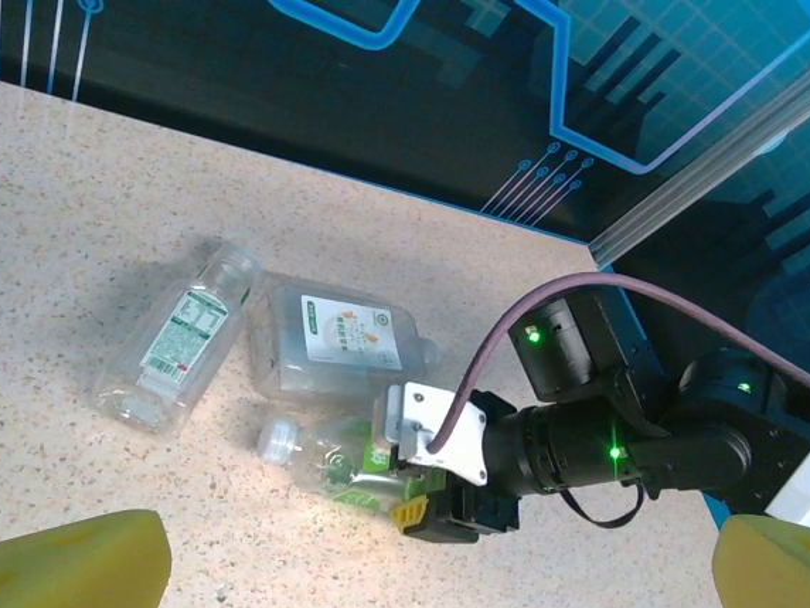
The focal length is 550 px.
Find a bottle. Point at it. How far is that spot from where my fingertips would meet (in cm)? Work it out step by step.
Where the fingertips would meet: at (439, 542), depth: about 9.3 cm
Bottle: at (153, 381), depth: about 33.0 cm
Ahead = object depth - fingertip depth = 33.0 - 9.3 = 23.7 cm
Right of the fingertips: about -16.9 cm
Down from the fingertips: about -0.9 cm
Total distance = sqrt(ahead^2 + right^2 + down^2) = sqrt(23.7^2 + (-16.9)^2 + (-0.9)^2) = 29.1 cm
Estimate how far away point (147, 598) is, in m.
0.089
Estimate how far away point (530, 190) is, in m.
0.787
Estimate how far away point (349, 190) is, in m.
0.631
